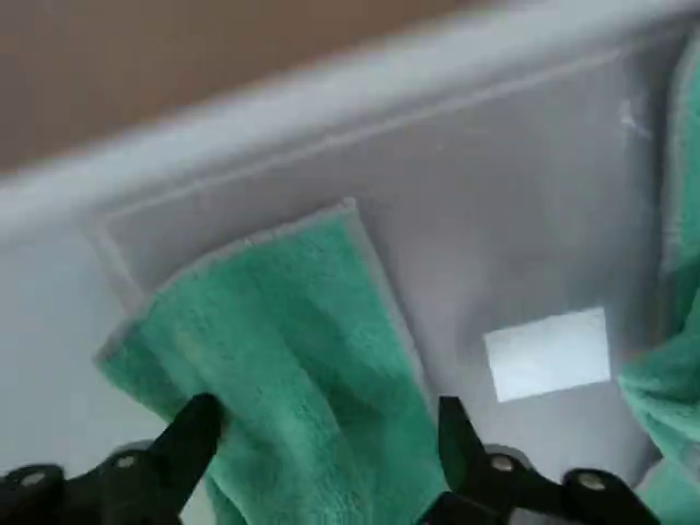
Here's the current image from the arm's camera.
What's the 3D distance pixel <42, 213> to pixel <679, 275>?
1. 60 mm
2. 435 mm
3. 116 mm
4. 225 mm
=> 4. 225 mm
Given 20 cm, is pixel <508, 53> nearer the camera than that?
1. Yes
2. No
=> 1. Yes
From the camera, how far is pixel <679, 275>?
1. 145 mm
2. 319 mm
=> 1. 145 mm
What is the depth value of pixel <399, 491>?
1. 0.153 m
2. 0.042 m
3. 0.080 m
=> 1. 0.153 m
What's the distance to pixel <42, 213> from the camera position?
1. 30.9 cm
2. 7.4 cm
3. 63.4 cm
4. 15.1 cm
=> 4. 15.1 cm
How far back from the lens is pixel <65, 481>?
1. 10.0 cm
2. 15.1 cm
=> 1. 10.0 cm
